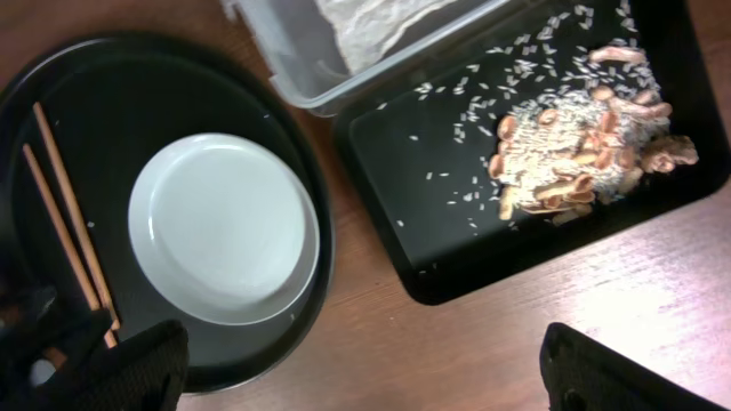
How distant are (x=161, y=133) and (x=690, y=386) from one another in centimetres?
57.1

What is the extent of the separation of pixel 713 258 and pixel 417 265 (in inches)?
10.50

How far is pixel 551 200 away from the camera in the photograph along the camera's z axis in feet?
1.072

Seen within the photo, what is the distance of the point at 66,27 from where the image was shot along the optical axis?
13.59 inches

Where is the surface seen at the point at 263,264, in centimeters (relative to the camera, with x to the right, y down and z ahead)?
(-9.9, 5.9, 36.9)

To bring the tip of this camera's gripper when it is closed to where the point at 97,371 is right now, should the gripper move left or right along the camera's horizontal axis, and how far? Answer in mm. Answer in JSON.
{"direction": "left", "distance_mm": 47}

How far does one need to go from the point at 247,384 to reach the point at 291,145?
27.1 cm

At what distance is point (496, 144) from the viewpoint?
0.326 meters

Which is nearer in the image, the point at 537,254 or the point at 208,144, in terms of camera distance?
the point at 537,254

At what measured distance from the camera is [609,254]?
342 millimetres

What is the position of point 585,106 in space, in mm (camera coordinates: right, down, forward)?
(189, -83, 312)

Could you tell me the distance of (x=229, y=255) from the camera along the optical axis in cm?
37.2

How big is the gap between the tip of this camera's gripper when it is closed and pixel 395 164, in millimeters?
257

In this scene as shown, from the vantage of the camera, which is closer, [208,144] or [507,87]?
[507,87]

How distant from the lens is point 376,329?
381 millimetres

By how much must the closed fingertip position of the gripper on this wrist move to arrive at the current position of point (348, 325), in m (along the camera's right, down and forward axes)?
(-0.014, 0.090, 0.288)

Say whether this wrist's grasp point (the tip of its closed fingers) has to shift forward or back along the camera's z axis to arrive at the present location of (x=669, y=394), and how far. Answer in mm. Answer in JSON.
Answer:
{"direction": "back", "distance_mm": 35}

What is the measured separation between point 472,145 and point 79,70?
37.3 cm

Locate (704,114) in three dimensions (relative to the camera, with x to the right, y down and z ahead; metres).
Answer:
(0.263, -0.069, 0.283)

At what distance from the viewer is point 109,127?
0.358 metres

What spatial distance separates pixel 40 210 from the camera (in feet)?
1.261

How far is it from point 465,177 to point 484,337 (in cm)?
16.4

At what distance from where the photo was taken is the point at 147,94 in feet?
1.137

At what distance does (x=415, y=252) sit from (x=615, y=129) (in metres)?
0.202
